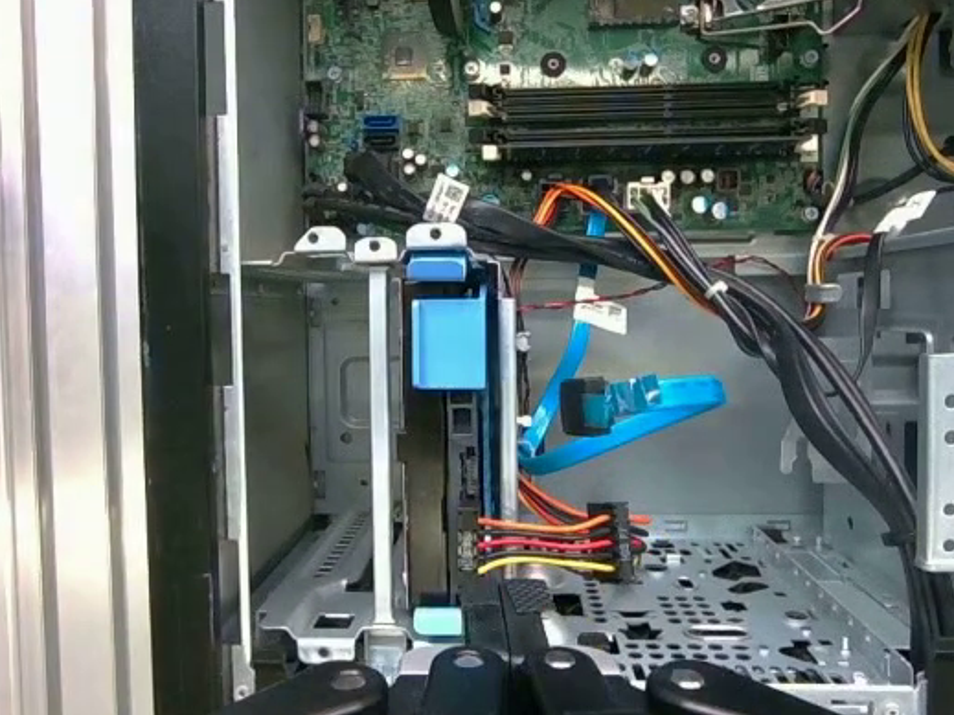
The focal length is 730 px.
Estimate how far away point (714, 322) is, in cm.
36.0
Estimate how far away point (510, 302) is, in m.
0.221
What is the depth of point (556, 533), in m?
0.215
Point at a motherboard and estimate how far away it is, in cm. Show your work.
Location: (508, 39)
Opposite edges: (306, 59), (824, 59)
Size in pixels = 824 - 306 = 518 px
Physical size ~ 24.3 cm
Depth = focal length * physical size / size in pixels = 730 * 24.3 / 518 = 34.2 cm
